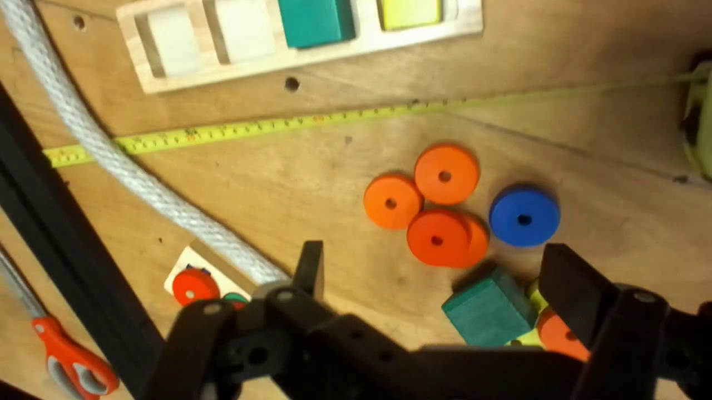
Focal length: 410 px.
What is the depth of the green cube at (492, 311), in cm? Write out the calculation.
Real span ~ 4.6 cm
Edge pixels: (459, 333), (523, 292)
Span in pixels = sqrt((523 - 459)**2 + (333 - 292)**2) = 76 px
Depth = focal length * real span / span in pixels = 410 * 4.6 / 76 = 24.8 cm
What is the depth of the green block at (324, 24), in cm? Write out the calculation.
Real span ~ 3.7 cm
Edge pixels: (283, 24), (354, 24)
Span in pixels = 354 - 283 = 71 px
Depth = focal length * real span / span in pixels = 410 * 3.7 / 71 = 21.4 cm
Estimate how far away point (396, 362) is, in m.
0.08
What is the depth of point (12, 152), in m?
0.32
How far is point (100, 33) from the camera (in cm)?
27.5
